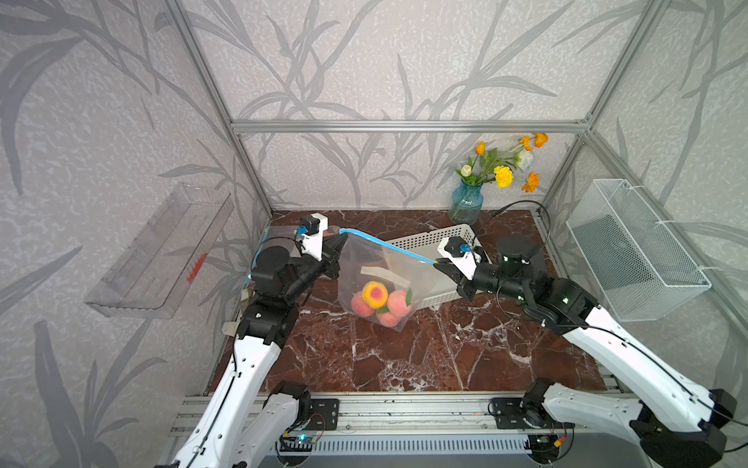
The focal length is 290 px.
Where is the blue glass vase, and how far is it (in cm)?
(467, 201), 110.9 cm
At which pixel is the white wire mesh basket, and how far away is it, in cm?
(652, 279), 61.0 cm
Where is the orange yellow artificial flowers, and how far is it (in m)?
(498, 167), 0.950 m
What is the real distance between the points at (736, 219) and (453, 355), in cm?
69.7
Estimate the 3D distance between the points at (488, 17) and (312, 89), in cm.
53.5
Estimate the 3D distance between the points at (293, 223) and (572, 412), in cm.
106.7
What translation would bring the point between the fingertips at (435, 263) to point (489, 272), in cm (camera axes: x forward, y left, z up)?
-10.2, -8.7, -0.5
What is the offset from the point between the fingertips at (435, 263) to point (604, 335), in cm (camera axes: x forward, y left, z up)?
-22.3, -21.8, -8.4
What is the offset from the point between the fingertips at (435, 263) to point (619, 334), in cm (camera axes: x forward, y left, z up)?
-21.9, -24.3, -8.4
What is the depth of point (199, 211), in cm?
83.9
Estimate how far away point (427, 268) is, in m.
0.652
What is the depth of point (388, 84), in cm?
88.0
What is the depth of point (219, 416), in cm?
40.9
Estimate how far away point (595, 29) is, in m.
0.776
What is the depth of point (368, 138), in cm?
102.6
